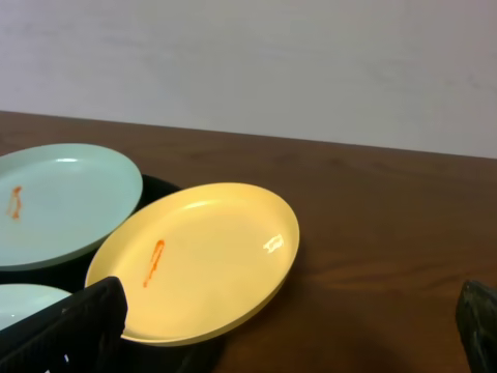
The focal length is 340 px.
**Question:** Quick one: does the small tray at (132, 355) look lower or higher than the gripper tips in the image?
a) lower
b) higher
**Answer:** a)

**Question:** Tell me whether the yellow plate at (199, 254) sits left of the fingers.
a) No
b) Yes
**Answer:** b)

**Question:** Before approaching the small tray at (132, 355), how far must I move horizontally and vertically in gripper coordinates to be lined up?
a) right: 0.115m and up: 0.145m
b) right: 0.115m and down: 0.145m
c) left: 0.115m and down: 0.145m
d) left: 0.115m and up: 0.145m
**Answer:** c)

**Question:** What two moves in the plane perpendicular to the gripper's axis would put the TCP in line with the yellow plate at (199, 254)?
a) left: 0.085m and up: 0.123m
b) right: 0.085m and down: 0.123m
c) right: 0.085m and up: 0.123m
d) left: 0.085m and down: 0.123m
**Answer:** d)

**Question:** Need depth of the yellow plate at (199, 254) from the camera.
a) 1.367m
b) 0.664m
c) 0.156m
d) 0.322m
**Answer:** d)

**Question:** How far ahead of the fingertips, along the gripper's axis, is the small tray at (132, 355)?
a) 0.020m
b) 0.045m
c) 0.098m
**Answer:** c)

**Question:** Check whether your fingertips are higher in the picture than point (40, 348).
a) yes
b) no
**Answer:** a)

